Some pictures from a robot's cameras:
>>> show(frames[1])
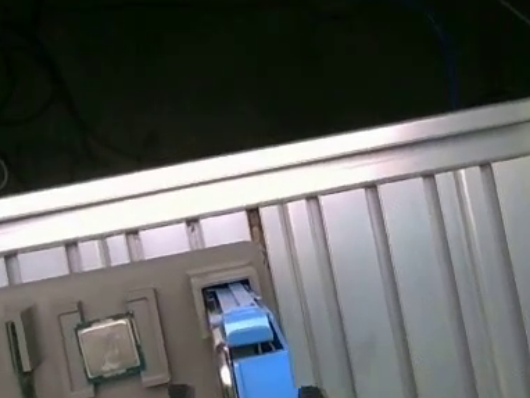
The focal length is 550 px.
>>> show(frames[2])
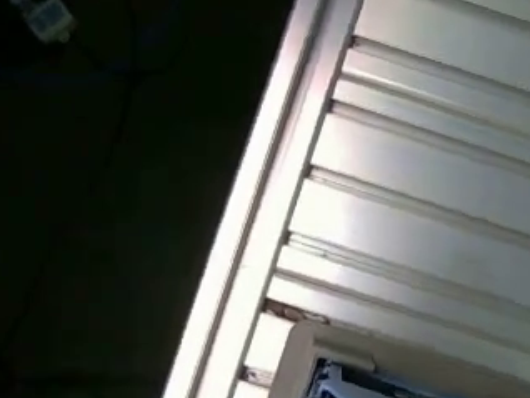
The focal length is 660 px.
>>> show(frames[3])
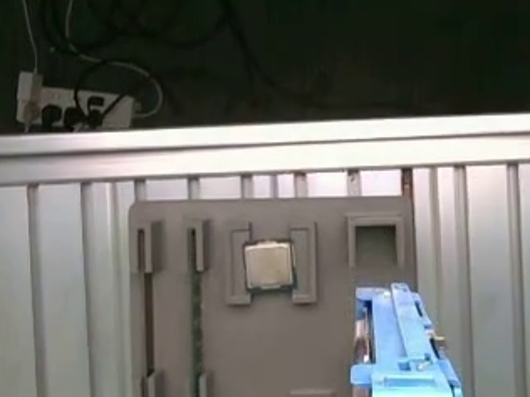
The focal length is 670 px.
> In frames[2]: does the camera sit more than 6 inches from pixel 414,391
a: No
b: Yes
b: Yes
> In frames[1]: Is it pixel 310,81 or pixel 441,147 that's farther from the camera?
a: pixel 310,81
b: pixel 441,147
a: pixel 310,81
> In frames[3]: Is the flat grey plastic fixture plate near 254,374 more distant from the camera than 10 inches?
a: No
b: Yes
b: Yes
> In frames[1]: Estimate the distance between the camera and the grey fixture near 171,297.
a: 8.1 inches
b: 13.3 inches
b: 13.3 inches
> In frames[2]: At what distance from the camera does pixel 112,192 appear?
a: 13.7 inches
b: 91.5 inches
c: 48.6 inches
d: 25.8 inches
c: 48.6 inches
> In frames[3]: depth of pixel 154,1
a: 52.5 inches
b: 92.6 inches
a: 52.5 inches
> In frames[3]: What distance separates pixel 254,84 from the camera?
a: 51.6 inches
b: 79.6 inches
a: 51.6 inches
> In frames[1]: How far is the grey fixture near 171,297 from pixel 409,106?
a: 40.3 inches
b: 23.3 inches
a: 40.3 inches
